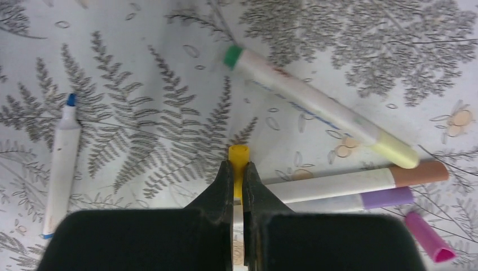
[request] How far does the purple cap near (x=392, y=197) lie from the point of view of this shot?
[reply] It's 14.9 cm away.
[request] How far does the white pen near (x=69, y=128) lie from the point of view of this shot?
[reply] It's 14.0 cm away.
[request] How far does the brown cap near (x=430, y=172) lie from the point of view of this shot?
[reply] It's 14.3 cm away.
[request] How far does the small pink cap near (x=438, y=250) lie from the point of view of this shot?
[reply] It's 13.8 cm away.
